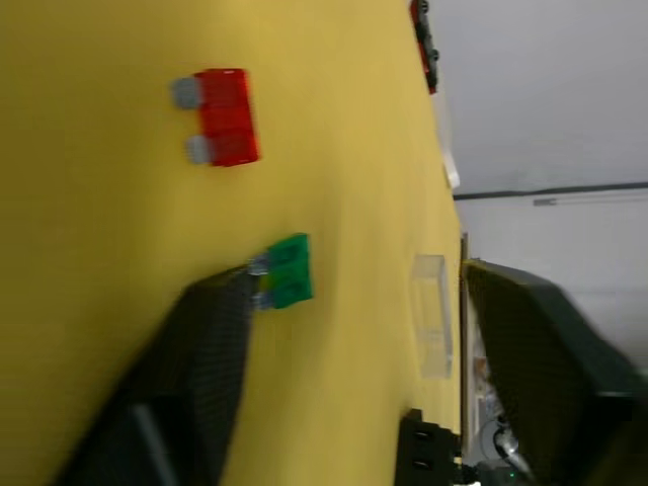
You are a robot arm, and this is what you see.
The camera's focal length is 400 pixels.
> The red fuse located at (x=224, y=117) to the green fuse located at (x=286, y=269), how far?
41 mm
> What's the z-distance of pixel (x=285, y=269) from the camera?
105 mm
> Next, the distance between pixel (x=285, y=269) and pixel (x=375, y=248).
104 mm
> What's the distance to the red fuse located at (x=224, y=117) from the camera position?
84 mm
